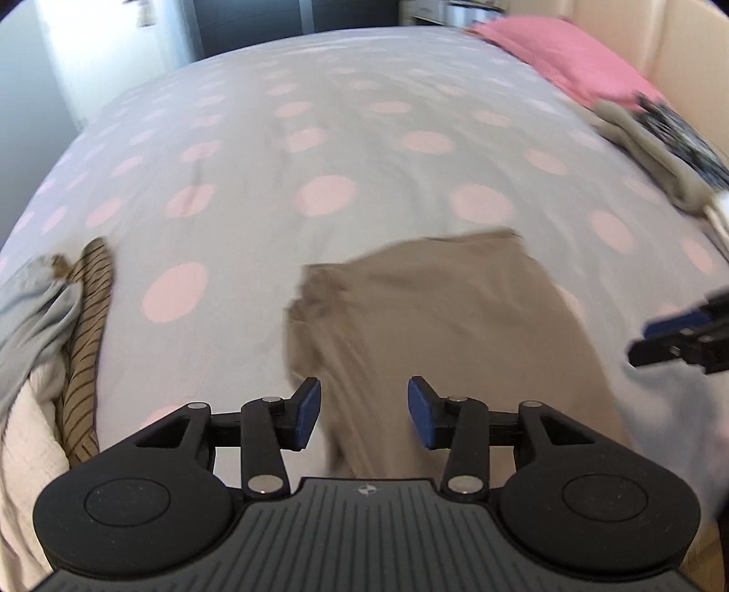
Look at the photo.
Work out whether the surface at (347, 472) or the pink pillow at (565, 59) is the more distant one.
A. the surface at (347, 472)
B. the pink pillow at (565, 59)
B
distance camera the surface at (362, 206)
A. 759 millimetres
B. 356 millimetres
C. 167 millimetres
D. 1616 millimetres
B
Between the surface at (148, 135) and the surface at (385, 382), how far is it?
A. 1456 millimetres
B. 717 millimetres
B
